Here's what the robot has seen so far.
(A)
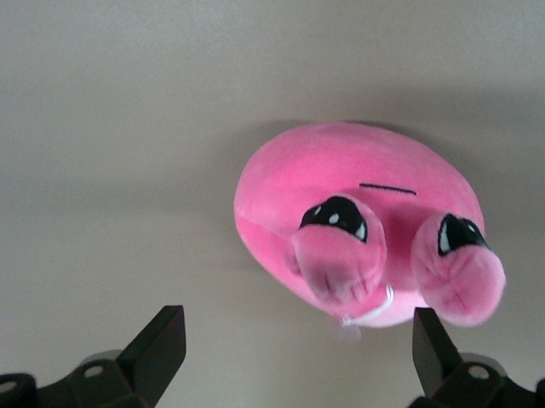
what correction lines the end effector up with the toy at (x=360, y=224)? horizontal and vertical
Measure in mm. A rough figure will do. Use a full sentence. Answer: In the plane normal to the approach direction, the tool must move to align with the toy at (x=360, y=224) by 29 millimeters right and 39 millimeters up.
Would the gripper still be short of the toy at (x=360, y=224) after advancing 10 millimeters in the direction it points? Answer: yes
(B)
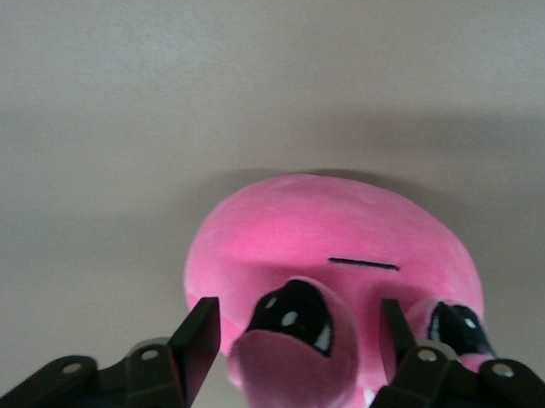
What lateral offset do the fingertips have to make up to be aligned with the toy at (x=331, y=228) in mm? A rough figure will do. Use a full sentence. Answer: Measured sideways from the fingers, the position of the toy at (x=331, y=228) is 14 millimeters right.
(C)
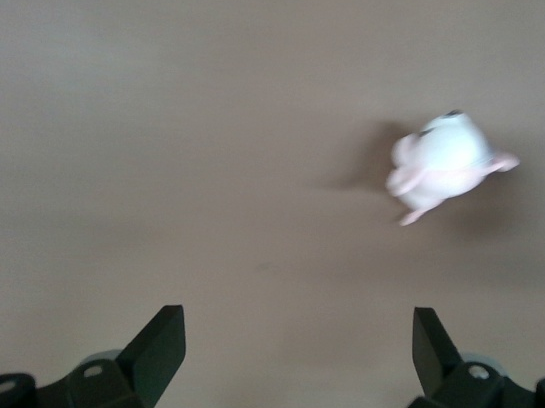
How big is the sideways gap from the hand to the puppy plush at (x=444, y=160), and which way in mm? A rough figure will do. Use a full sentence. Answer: The lateral offset of the puppy plush at (x=444, y=160) from the gripper fingertips is 165 millimeters right.
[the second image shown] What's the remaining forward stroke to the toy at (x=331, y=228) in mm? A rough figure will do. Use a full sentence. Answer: Along where the gripper points, the separation between its tips and the toy at (x=331, y=228) is 29 millimeters.
